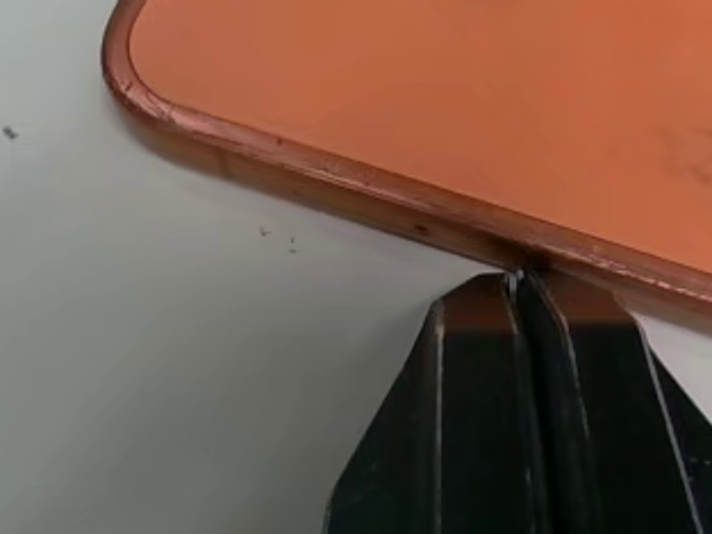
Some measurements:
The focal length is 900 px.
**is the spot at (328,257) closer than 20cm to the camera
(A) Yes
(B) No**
(A)

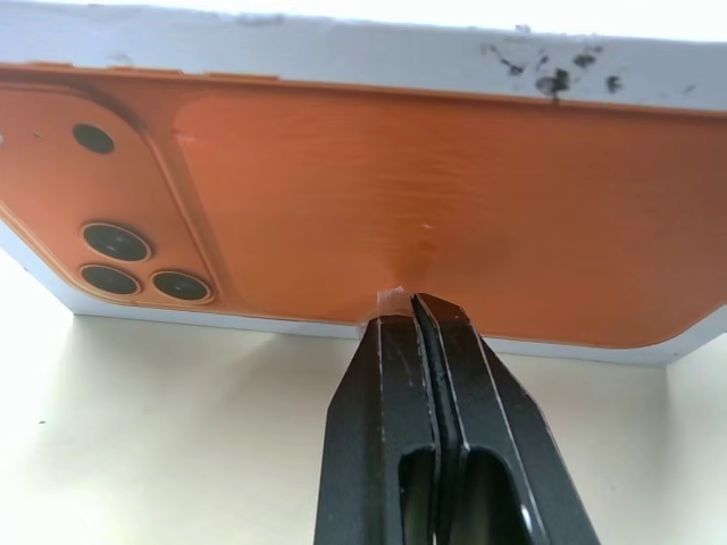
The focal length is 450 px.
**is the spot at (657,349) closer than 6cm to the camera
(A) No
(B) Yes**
(A)

